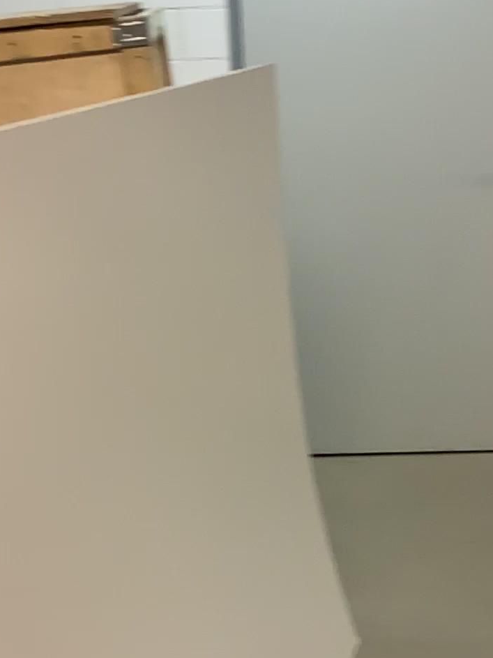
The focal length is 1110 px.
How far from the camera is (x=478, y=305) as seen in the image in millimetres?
3596

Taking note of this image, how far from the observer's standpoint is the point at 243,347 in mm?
2258

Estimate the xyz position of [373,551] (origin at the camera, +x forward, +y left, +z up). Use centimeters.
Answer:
(312, -36, -63)

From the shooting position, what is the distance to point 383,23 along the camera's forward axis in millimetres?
3352

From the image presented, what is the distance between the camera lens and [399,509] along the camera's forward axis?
3.36 meters

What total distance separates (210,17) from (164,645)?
2.12 meters

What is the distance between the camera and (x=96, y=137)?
1.70 meters

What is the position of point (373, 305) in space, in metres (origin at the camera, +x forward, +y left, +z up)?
(3.62, -0.42, 0.08)

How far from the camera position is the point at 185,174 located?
1.98 m

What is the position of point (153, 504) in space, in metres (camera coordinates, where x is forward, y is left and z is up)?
(1.89, 0.16, -0.30)

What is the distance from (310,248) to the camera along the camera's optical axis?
141 inches

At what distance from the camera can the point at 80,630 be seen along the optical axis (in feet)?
5.43

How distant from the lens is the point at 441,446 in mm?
3725
